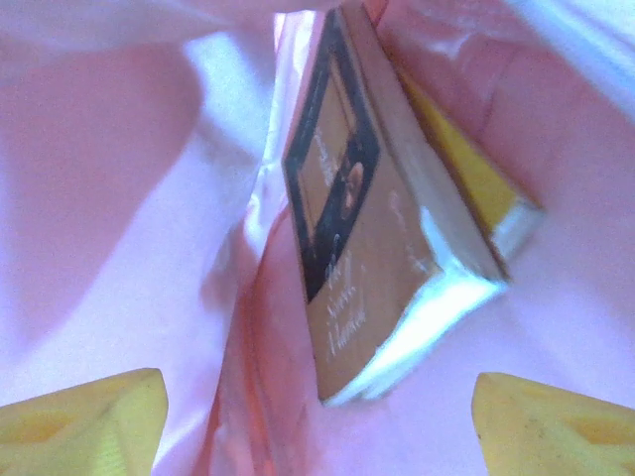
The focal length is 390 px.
distance camera to the spot at (132, 412): 80 millimetres.
spatial distance the spot at (141, 450) to the spot at (77, 444): 24 millimetres.
depth of the spot at (141, 450): 83 millimetres.
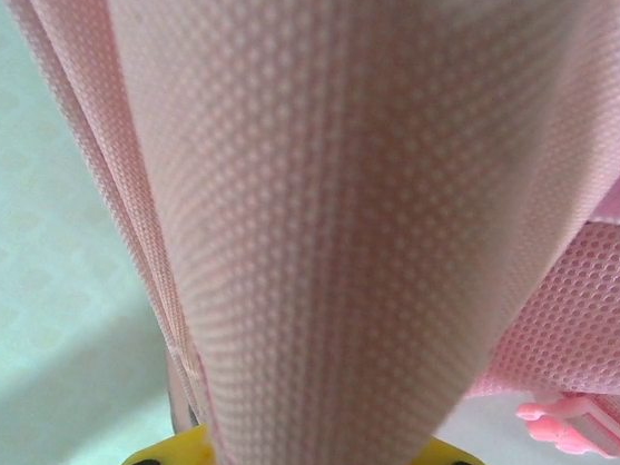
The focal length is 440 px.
distance camera to the spot at (407, 443): 60 millimetres.
spatial distance the spot at (116, 457) to the spot at (407, 443): 573 millimetres.
depth of the spot at (0, 405): 451 millimetres.
